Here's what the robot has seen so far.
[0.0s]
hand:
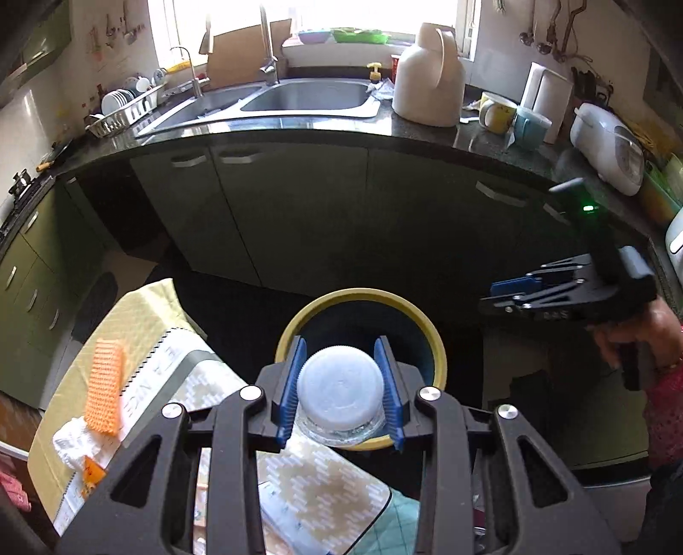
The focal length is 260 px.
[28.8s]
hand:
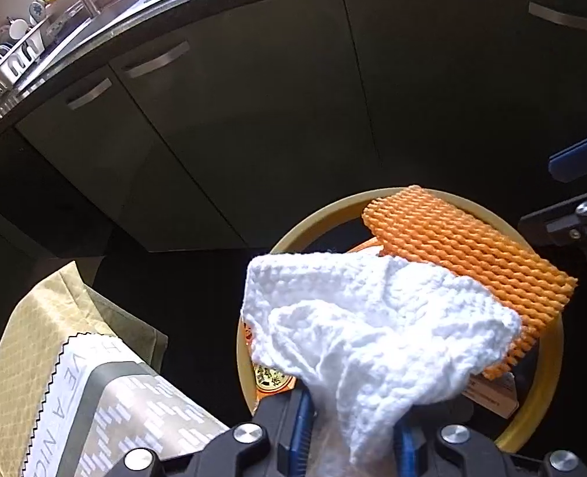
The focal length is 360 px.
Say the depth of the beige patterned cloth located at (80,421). about 21.3 cm
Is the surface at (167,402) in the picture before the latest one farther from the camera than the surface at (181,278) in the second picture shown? no
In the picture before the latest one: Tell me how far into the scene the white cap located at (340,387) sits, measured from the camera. about 9.1 cm
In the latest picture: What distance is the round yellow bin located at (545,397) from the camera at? about 16.6 cm
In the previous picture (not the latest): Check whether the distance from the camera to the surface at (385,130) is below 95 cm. yes
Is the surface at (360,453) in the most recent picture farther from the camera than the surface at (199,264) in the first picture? no
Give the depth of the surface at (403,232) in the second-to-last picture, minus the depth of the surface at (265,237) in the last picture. -33.3 cm
